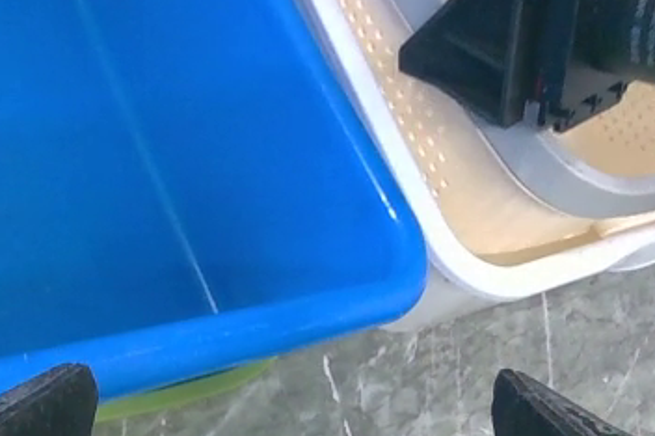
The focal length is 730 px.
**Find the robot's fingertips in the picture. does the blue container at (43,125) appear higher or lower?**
higher

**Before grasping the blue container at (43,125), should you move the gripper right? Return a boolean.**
false

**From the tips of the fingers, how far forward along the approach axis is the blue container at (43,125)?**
about 24.3 centimetres

